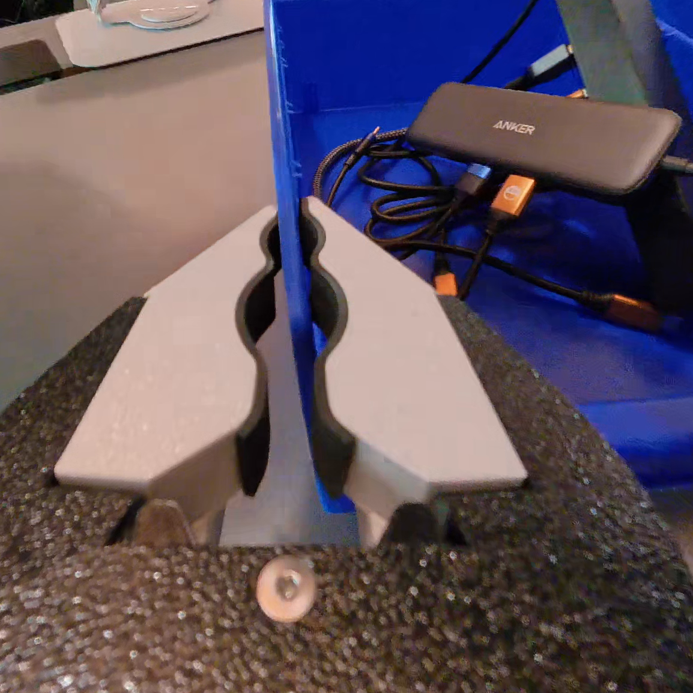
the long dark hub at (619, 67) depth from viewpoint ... 0.193 meters
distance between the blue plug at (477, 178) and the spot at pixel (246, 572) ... 0.199 meters
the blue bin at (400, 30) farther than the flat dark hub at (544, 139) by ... 0.100 meters
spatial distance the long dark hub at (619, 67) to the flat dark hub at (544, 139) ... 0.047 meters
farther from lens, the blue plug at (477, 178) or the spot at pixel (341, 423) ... the blue plug at (477, 178)
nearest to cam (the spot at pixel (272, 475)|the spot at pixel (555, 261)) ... the spot at pixel (272, 475)
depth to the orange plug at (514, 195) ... 0.195 meters
